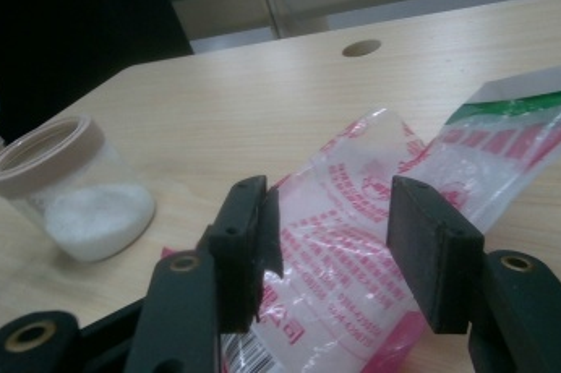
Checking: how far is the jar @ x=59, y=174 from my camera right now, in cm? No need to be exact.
approximately 23 cm
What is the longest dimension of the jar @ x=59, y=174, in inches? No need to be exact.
approximately 4 in
